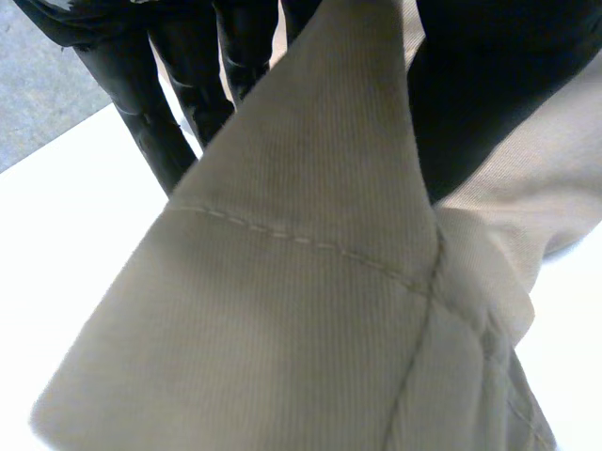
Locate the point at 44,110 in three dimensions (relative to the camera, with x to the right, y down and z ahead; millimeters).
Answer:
(-414, -191, 589)

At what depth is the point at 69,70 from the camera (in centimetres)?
58.1

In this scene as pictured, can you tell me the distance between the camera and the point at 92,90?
607 mm

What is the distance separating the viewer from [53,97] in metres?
0.586

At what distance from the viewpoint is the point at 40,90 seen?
1.886ft

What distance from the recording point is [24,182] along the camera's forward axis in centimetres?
51.0

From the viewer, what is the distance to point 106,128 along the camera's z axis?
1.750ft

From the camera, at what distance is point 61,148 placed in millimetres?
552

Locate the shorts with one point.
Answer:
(310, 311)

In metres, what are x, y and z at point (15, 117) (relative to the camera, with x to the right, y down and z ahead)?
(-0.450, -0.175, 0.575)

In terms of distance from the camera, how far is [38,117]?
1.930 feet
